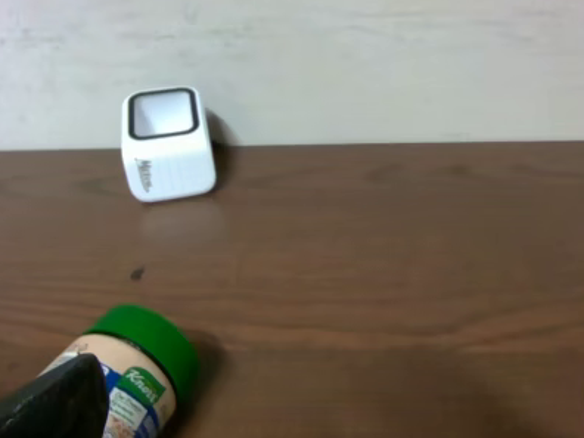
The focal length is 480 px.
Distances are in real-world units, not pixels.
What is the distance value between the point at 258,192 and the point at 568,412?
0.348m

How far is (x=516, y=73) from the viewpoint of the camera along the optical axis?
20.53 inches

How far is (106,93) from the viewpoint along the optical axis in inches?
24.30

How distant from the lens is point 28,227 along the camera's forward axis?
49.6 centimetres

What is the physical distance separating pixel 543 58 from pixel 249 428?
0.487 metres

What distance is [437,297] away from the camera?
34.5cm

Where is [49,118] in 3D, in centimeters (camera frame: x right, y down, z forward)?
(-31.1, -13.0, 64.8)

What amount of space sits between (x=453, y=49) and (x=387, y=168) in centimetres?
15.3

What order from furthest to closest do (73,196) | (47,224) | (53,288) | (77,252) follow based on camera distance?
(73,196) > (47,224) > (77,252) > (53,288)

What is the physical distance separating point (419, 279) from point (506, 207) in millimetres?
142

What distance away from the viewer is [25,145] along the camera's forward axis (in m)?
0.676

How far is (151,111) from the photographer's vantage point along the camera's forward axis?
533 mm

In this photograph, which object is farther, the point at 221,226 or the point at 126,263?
the point at 221,226

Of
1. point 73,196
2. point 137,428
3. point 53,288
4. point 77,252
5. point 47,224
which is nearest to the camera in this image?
point 137,428

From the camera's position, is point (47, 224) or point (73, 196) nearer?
point (47, 224)

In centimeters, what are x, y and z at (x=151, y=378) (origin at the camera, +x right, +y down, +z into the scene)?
(-6.9, 7.9, 24.6)

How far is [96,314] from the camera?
0.370 meters

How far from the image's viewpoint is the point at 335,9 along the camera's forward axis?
52.1cm

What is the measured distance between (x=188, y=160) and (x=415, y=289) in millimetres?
266

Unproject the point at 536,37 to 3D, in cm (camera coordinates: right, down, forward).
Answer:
(26.8, -20.0, 49.9)

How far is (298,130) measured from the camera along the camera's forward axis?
60.1 cm

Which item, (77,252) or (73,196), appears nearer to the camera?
(77,252)

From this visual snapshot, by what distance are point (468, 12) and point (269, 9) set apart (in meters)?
0.218
